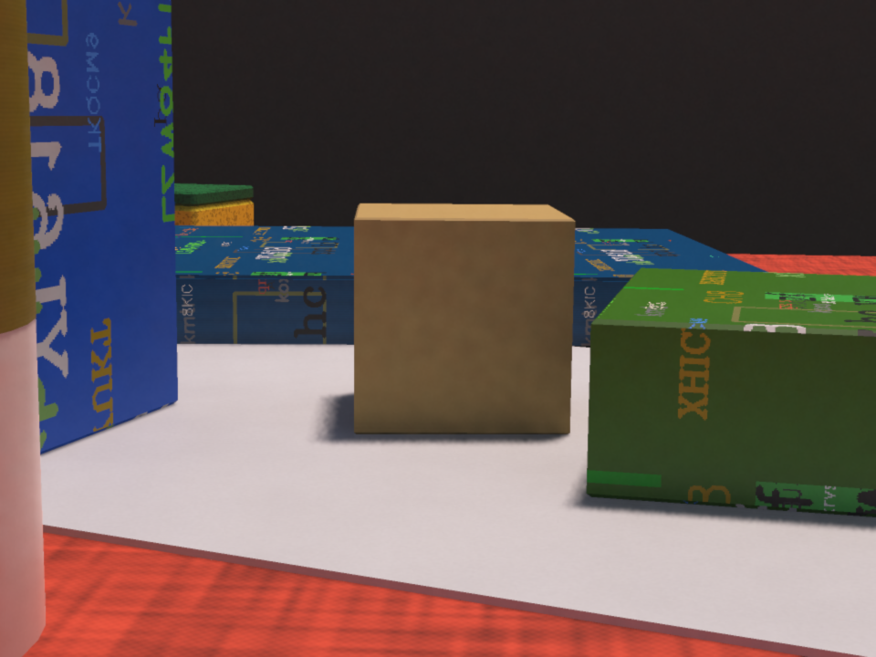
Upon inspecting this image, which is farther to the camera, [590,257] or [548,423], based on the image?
[590,257]

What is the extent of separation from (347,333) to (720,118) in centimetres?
53.9

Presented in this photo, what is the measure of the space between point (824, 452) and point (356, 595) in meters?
0.08

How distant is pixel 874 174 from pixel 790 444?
0.69 m

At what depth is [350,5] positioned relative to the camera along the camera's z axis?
88.4cm

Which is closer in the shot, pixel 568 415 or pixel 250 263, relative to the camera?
pixel 568 415

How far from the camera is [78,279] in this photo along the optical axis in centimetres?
27.5

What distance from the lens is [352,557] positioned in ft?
0.68

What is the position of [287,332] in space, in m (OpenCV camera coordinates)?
(-0.042, 0.001, 0.395)

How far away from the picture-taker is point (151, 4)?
0.965 feet

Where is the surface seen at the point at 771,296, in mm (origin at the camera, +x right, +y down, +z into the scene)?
(63, -6, 269)

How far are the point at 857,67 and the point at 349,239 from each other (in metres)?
0.48

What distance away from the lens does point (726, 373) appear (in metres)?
0.23

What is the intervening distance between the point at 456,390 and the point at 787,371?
3.02 inches

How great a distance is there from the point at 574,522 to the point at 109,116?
126 millimetres

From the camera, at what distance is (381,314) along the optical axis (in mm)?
283

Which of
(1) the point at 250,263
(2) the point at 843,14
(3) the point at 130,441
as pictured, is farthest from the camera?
(2) the point at 843,14

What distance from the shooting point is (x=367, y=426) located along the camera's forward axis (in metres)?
0.29

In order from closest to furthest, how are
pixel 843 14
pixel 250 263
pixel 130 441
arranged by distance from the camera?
pixel 130 441 → pixel 250 263 → pixel 843 14

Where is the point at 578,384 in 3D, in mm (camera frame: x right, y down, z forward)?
(34, 14, 342)

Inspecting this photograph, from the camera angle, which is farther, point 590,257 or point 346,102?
point 346,102

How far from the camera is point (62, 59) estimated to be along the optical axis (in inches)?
10.44

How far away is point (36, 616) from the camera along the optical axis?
17.7cm
